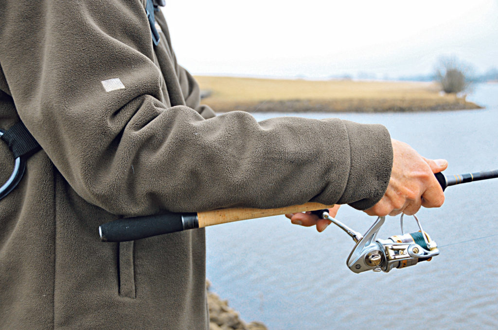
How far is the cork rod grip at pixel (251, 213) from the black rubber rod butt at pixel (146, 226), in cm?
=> 13.8
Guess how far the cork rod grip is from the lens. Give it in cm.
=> 71.3
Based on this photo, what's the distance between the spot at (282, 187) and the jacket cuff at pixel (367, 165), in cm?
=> 10.9
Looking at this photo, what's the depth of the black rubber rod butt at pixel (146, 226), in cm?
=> 66.4
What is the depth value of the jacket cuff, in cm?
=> 67.1
